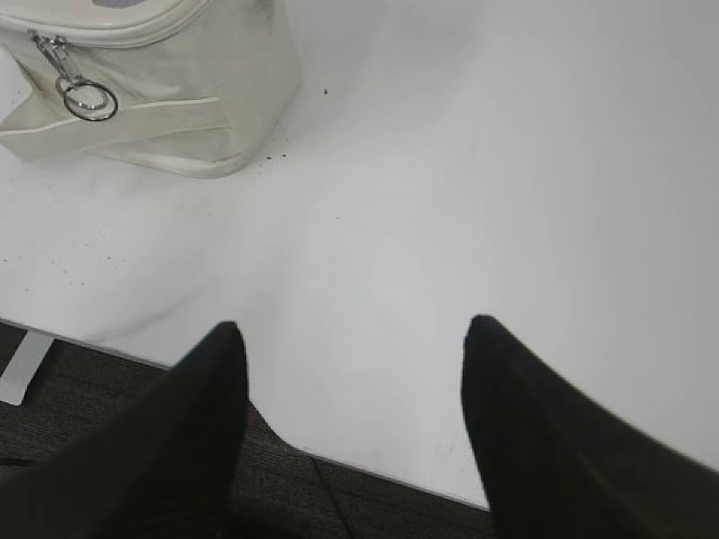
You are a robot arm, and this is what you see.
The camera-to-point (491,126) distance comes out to 40 cm.
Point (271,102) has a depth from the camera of 39 cm.
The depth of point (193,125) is 34 cm.
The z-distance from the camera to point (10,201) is 39 cm.
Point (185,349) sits 33 cm from the camera.
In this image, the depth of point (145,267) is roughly 36 cm.
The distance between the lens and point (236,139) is 37 cm.
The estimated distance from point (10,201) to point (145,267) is 12 cm.
